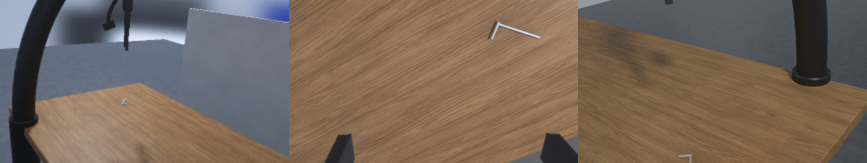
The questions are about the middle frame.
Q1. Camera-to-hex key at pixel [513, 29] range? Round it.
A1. ~12 inches

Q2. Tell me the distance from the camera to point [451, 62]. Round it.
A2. ~13 inches

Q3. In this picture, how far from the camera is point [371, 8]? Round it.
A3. ~12 inches

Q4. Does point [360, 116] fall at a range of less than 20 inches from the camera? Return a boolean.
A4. true

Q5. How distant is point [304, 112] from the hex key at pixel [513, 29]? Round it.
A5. ~13 inches

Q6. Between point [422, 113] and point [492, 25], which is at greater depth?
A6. point [422, 113]

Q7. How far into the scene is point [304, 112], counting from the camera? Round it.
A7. ~14 inches

